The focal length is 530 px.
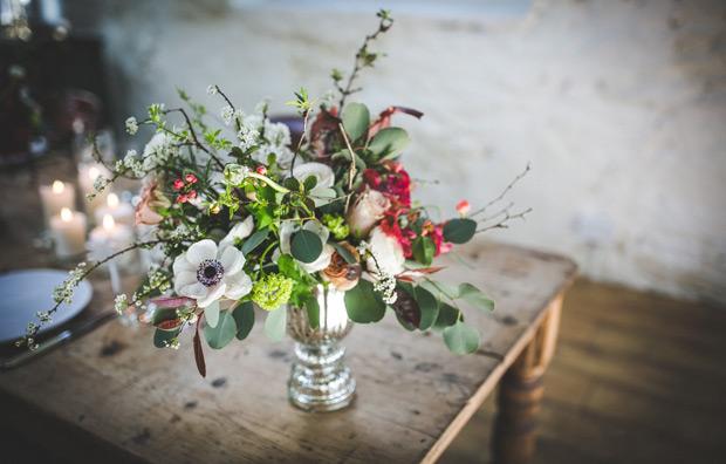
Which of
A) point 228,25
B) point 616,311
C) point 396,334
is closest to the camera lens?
point 396,334

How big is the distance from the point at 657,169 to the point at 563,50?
656 millimetres

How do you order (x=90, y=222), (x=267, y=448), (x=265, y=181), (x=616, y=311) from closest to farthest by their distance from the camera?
(x=265, y=181) → (x=267, y=448) → (x=90, y=222) → (x=616, y=311)

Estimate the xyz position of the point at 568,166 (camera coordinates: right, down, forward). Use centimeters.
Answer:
(96, -30, 247)

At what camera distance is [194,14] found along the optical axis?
3322mm

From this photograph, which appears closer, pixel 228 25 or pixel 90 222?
pixel 90 222

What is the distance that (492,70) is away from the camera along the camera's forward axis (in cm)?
254

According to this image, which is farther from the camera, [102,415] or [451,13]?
[451,13]

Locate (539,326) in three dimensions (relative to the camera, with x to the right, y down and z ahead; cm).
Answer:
(41, 22, 123)

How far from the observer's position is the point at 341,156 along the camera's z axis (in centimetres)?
75

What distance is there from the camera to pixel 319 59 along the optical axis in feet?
9.93

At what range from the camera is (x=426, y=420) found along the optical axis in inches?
32.3

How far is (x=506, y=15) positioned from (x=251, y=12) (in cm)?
152

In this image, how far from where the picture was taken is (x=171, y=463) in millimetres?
740

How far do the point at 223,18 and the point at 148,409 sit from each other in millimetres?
2928

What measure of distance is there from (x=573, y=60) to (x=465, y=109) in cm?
54

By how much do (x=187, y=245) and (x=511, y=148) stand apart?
2112mm

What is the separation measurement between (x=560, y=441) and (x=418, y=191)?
5.42 ft

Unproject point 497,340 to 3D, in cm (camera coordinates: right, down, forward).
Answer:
(26, 21, 101)

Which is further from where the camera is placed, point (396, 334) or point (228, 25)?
point (228, 25)

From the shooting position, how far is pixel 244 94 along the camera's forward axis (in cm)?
335

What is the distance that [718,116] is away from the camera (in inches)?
83.0

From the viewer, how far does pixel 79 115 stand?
169 centimetres
